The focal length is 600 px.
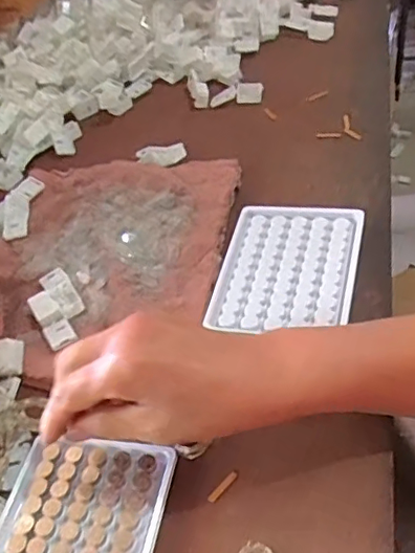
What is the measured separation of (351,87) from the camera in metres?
0.60

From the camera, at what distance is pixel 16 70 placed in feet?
2.20

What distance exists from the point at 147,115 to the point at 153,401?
1.441 ft

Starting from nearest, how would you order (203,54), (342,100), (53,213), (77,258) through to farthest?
(77,258) < (53,213) < (342,100) < (203,54)

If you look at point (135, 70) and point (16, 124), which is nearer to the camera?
point (16, 124)

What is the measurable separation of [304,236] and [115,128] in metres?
0.29

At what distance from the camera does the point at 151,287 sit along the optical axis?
0.45 meters

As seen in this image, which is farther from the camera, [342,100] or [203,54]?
[203,54]

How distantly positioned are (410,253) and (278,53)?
949mm

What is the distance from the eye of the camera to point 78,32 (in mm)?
712

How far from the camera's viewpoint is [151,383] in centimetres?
28.6

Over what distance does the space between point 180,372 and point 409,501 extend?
2.680 ft

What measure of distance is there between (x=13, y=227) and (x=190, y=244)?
0.524ft

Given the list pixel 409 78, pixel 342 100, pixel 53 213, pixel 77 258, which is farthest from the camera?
pixel 409 78

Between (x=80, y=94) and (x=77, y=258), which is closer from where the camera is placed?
(x=77, y=258)

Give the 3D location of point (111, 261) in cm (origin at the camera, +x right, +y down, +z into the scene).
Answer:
(-7.6, -1.1, 47.2)

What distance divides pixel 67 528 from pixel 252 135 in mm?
402

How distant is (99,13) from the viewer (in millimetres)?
716

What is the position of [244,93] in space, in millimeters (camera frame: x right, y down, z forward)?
(38, -186, 632)

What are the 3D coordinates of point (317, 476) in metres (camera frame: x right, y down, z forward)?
(0.062, 0.113, 0.329)

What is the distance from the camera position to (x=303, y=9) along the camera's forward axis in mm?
737

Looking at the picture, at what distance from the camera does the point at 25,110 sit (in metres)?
0.66

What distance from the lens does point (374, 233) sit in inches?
18.14
